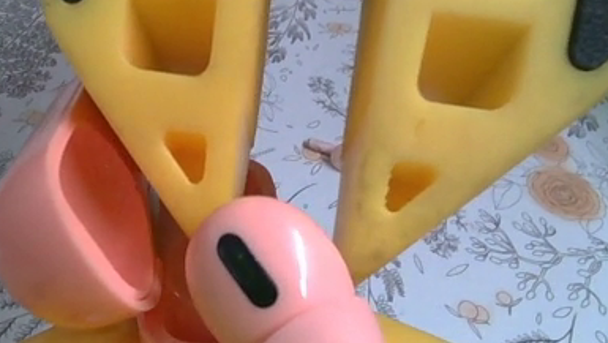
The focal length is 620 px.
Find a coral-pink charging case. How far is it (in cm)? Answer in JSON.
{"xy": [68, 217], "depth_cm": 6.2}
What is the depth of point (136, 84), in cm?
7.2
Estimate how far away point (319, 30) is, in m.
0.451
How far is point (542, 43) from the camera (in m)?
0.066
